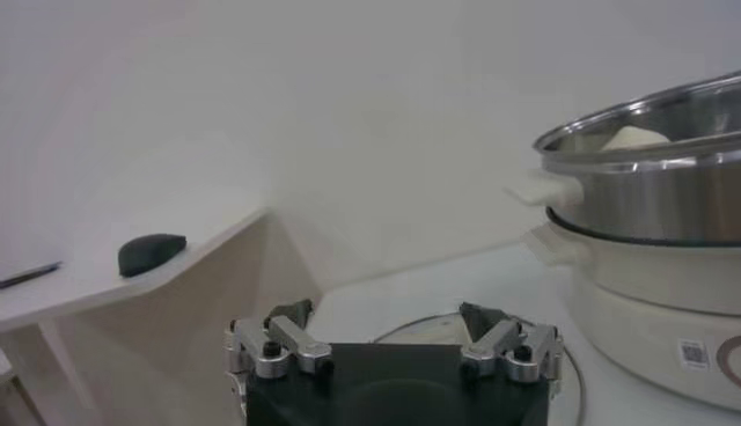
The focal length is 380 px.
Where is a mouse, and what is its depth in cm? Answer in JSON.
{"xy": [151, 251], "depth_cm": 51.5}
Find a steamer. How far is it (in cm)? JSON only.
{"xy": [660, 197], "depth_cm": 27.2}
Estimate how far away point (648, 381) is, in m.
0.350
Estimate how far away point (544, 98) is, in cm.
63.5
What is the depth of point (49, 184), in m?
0.826
